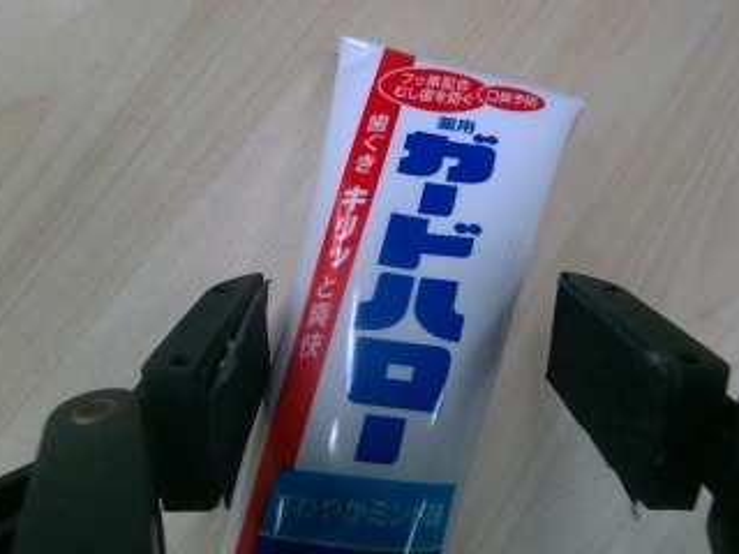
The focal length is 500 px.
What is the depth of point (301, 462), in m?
0.09
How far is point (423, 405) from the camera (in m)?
0.09
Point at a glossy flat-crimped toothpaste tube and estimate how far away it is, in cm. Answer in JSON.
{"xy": [446, 141], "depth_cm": 11.2}
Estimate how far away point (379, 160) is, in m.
0.11
